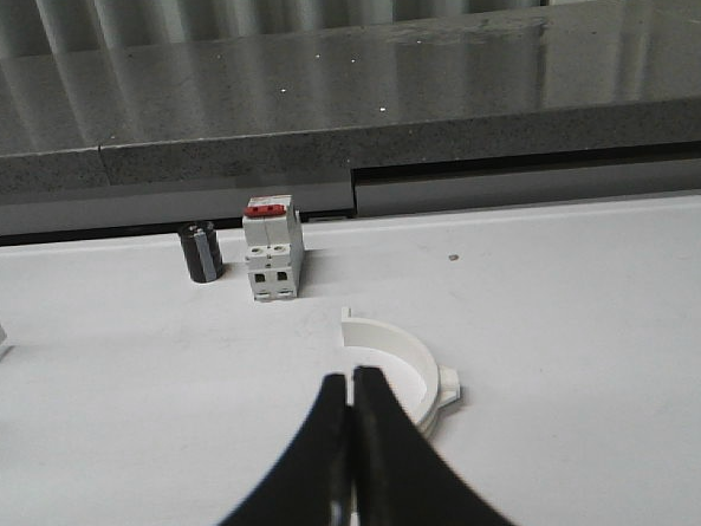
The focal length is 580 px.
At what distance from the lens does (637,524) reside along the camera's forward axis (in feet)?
0.885

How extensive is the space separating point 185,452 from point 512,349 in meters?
0.213

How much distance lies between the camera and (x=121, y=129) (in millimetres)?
574

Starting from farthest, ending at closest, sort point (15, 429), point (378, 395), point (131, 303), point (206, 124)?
1. point (206, 124)
2. point (131, 303)
3. point (15, 429)
4. point (378, 395)

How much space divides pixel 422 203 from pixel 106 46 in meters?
0.778

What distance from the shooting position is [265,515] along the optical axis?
6.8 centimetres

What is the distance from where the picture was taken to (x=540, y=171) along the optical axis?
1.813ft

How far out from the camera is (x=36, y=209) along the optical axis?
0.588 m

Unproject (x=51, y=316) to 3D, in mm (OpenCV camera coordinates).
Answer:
(-243, 43, 475)

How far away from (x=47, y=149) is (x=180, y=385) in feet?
0.965

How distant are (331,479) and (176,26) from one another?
1.085m

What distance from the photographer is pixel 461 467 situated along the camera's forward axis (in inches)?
12.05

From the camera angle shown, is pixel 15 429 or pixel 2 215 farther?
pixel 2 215

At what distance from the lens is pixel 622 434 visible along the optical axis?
315mm

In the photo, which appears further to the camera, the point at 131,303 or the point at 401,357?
the point at 131,303

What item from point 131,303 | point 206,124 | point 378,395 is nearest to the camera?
point 378,395

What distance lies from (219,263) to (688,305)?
1.178ft

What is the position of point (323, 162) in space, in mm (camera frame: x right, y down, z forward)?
(-25, -92, 532)

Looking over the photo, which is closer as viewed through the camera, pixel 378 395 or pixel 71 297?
pixel 378 395

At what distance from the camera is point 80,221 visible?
59.3cm

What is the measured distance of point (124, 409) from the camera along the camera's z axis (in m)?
0.371

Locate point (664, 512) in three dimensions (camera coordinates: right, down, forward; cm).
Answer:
(14.5, 11.5, 27.4)

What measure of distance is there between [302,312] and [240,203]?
18.1cm
